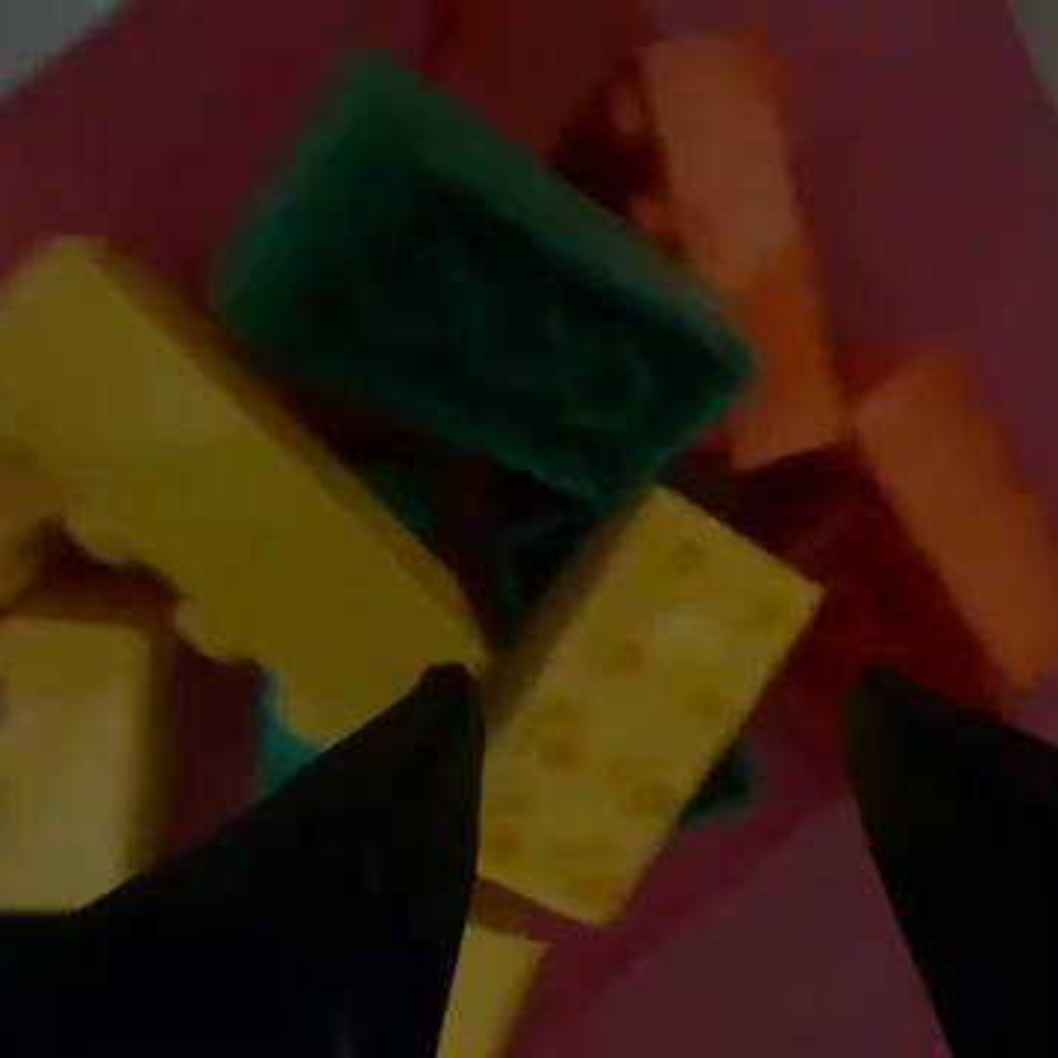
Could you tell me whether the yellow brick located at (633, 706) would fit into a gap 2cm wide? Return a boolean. False
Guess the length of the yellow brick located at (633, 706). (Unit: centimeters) ~6.3cm.
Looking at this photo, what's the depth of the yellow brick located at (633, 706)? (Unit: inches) ~5.6in.
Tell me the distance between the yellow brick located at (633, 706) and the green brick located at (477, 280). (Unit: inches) ~2.6in.
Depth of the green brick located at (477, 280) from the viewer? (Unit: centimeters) ~10.8cm.
